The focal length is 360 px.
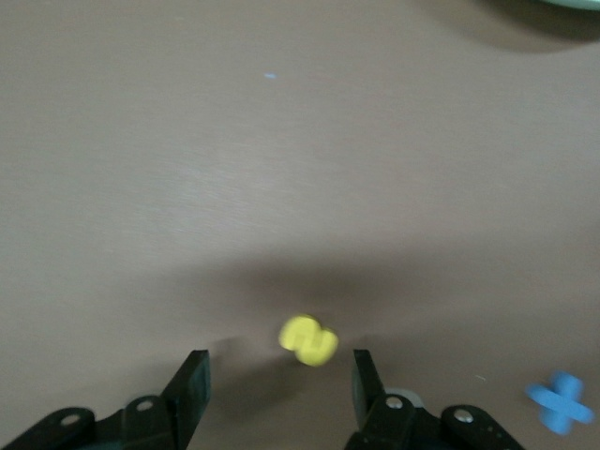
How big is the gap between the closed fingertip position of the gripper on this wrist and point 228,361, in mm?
31

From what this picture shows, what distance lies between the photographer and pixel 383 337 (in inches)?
7.29

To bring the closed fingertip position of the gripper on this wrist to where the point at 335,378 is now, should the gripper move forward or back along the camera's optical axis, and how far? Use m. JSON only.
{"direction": "forward", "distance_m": 0.019}

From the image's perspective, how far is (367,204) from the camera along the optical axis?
18.5 cm

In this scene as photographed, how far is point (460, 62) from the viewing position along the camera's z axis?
0.190 meters

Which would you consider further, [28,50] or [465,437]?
[28,50]

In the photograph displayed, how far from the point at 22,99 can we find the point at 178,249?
105 millimetres

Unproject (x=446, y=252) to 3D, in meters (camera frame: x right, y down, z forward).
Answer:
(0.075, 0.012, 0.188)

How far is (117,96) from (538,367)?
257mm

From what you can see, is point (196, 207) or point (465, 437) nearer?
point (465, 437)

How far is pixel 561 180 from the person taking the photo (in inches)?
7.58

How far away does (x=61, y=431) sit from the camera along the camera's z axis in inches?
3.86

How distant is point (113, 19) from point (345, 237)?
0.519ft

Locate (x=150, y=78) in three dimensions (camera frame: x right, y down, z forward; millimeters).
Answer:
(-76, -75, 179)

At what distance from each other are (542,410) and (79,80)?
290 mm

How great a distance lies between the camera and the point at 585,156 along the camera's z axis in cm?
19.4

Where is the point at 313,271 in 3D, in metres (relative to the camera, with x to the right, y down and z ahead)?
(0.005, 0.021, 0.183)

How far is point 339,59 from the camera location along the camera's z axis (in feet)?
0.609

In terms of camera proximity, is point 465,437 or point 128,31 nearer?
point 465,437

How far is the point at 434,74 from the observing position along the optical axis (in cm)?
18.9

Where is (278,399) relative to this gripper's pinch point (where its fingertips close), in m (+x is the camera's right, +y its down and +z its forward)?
(-0.002, 0.023, 0.017)

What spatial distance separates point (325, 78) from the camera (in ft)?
0.607

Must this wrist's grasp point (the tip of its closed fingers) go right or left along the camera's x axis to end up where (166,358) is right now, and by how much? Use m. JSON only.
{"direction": "left", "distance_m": 0.057}

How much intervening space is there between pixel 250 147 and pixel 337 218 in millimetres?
57

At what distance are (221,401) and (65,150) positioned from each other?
0.145 metres
